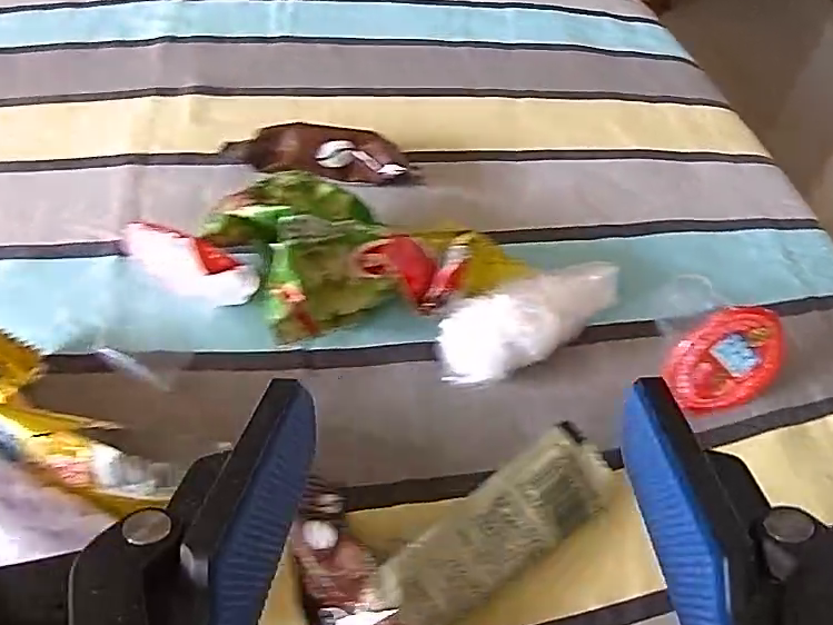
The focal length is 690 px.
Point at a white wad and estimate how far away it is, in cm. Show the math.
Position in the image: (521, 327)
Edges: (514, 280), (545, 360)
Size in pixels = √((545 - 514)² + (360 - 280)²) = 86 px
True size ≈ 2.9 cm
Distance = focal length · true size / size in pixels = 690 · 2.9 / 86 = 23.3 cm
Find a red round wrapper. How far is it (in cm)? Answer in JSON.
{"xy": [726, 357], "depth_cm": 22.2}
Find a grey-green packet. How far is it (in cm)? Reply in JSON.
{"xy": [504, 522], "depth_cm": 17.7}
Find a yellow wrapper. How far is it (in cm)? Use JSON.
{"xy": [15, 405], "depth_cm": 15.8}
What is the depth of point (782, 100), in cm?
157.3
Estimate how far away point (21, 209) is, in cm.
23.7
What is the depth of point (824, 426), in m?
0.237
